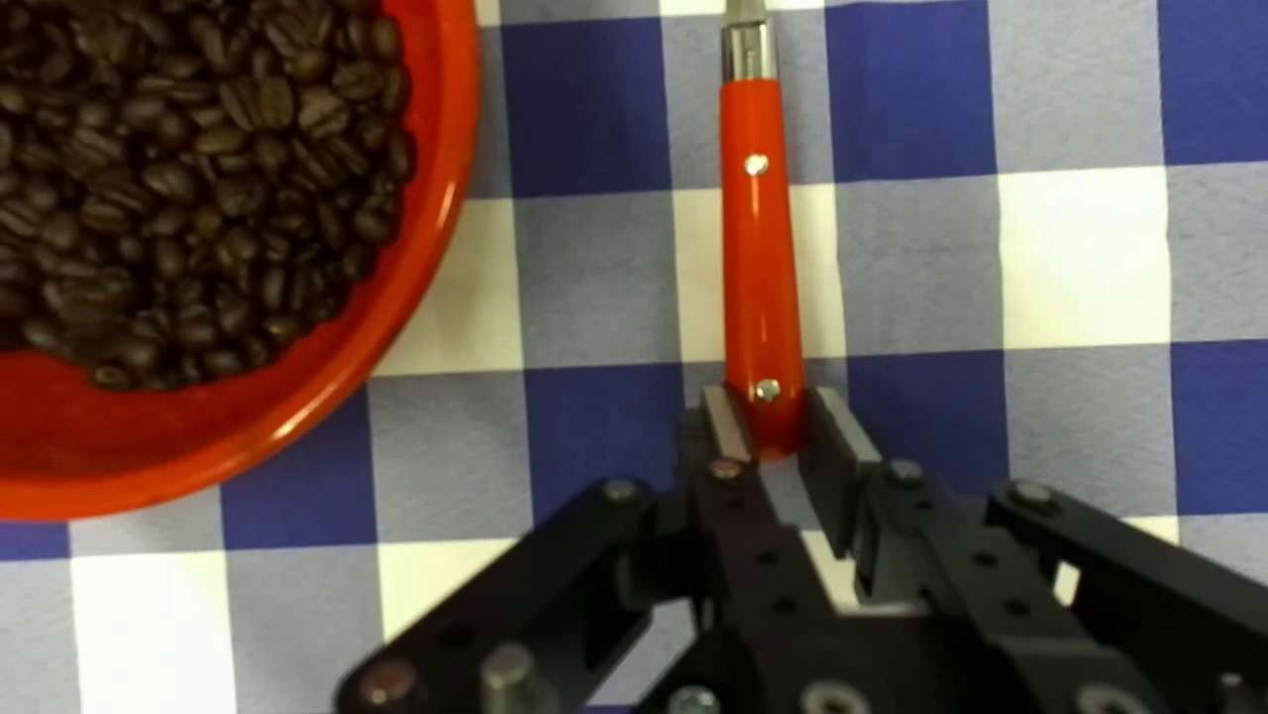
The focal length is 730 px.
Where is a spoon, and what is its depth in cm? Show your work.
Location: (758, 248)
Edges: (723, 231), (791, 226)
Size in the image = sqrt((791 - 723)**2 + (231 - 226)**2) = 68 px
Physical size ~ 1.6 cm
Distance from the camera = focal length * physical size / size in the image = 730 * 1.6 / 68 = 17.2 cm
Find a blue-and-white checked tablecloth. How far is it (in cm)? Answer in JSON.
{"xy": [594, 288], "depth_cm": 18.3}
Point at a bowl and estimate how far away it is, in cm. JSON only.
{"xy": [443, 187], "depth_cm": 13.0}
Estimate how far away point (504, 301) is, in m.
0.184
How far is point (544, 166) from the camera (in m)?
0.182
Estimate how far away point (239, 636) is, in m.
0.190
